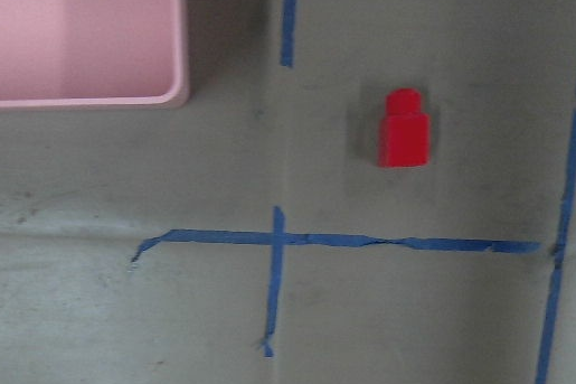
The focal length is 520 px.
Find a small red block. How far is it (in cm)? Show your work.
Position in the image: (405, 123)
Edges: (403, 89), (403, 166)
Span in the image = 166 - 89 = 77 px
Physical span: about 5.8 cm
Distance = focal length * physical span / span in the image = 520 * 5.8 / 77 = 39.2 cm
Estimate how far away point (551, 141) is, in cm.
41.4
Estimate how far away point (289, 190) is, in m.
0.415
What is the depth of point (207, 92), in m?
0.398
